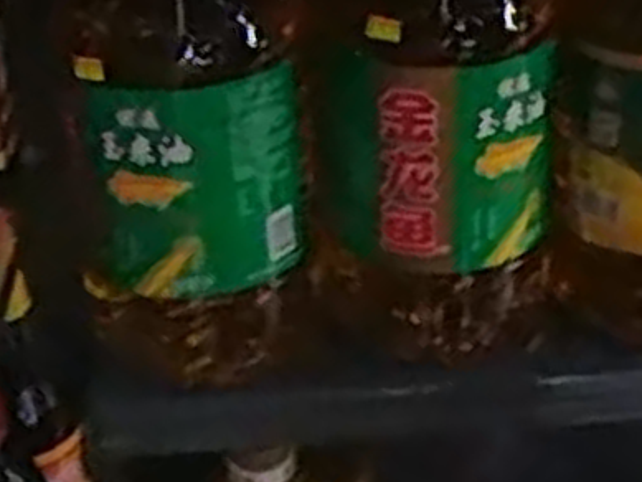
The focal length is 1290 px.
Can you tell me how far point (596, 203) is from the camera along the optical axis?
2.697 ft

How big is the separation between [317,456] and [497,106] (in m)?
0.293

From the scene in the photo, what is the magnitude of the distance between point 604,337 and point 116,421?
0.347 meters

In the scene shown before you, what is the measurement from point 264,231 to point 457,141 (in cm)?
13.5

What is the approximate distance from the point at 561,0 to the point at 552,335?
9.82 inches

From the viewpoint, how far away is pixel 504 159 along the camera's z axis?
2.615 ft

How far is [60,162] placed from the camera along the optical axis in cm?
79.5

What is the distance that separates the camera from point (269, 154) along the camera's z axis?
785 millimetres

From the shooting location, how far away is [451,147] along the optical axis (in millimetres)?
776

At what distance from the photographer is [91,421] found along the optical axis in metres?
0.840

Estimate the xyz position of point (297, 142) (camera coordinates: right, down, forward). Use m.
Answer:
(-0.014, -0.061, 0.794)

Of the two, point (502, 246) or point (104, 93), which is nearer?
point (104, 93)

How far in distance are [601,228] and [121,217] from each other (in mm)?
307

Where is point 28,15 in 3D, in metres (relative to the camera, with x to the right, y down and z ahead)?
(-0.165, -0.127, 0.732)

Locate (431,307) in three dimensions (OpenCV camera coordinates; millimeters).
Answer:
(76, 46, 880)

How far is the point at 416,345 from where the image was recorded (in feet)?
2.902

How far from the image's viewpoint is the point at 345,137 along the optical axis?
813 millimetres

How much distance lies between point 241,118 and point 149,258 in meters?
0.107

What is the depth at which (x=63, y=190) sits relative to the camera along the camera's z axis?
79.6 cm

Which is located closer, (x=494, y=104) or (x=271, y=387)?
(x=494, y=104)

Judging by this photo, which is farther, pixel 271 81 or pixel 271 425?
pixel 271 425
